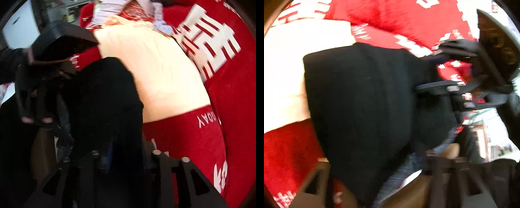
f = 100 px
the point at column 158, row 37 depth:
34.7cm
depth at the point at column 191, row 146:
18.5cm
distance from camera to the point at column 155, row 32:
36.1cm
